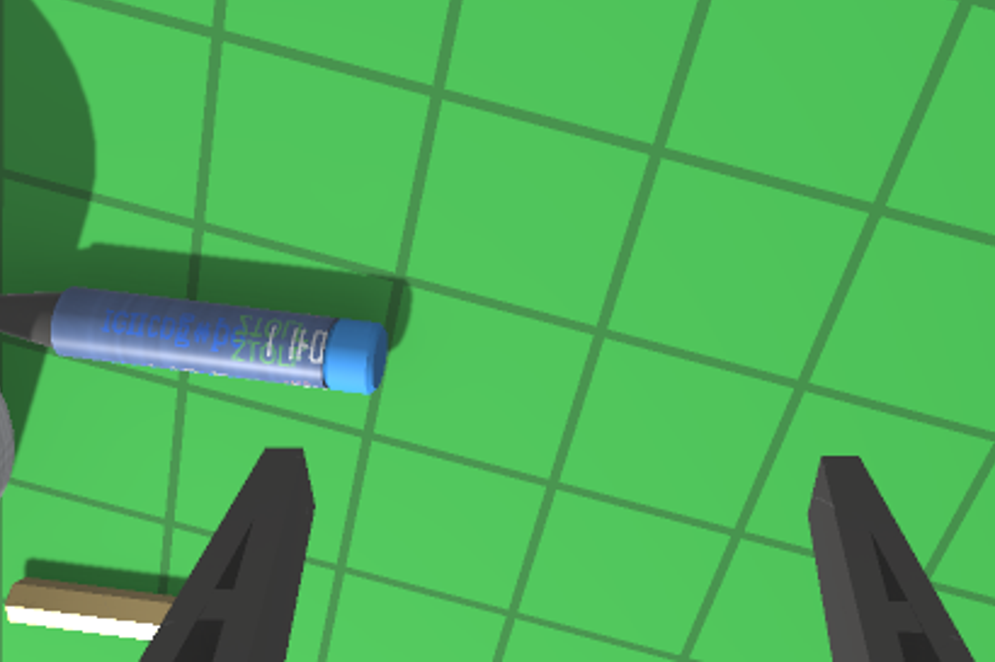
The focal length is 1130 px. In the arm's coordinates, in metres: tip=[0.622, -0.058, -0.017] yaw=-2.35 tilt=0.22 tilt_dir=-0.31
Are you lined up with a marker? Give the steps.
Marker: at (185, 335)
Going straight down, the gripper lands at: (603, 218)
Offset right in the image ≈ -0.073 m
Offset up in the image ≈ -0.023 m
Image right, in the arm's axes = (cos(yaw), sin(yaw)) = (cos(-2.35), sin(-2.35)) = (-0.703, -0.711)
Image up, in the arm's axes = (-sin(yaw), cos(yaw)) = (0.711, -0.703)
Move = offset right × image right + offset up × image up = -0.073 × (-0.703, -0.711) + (-0.023) × (0.711, -0.703) = (0.035, 0.068) m
Target = tip + move = (0.622, -0.058) + (0.035, 0.068) = (0.657, 0.010) m
Length of the move = √(0.035² + 0.068²) = 0.076 m
Lined up (within 0.02 m)? 0.076 ≥ 0.02, so no
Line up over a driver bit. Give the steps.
Driver bit: at (86, 607)
Going straight down, the gripper lands at: (603, 218)
Offset right in the image ≈ -0.108 m
Offset up in the image ≈ -0.100 m
Image right, in the arm's axes = (cos(yaw), sin(yaw)) = (cos(-2.35), sin(-2.35)) = (-0.703, -0.711)
Image up, in the arm's axes = (-sin(yaw), cos(yaw)) = (0.711, -0.703)
Move = offset right × image right + offset up × image up = -0.108 × (-0.703, -0.711) + (-0.100) × (0.711, -0.703) = (0.005, 0.147) m
Target = tip + move = (0.622, -0.058) + (0.005, 0.147) = (0.627, 0.089) m
Length of the move = √(0.005² + 0.147²) = 0.147 m
Lined up before moving (within 0.02 m)? 0.147 ≥ 0.02, so no
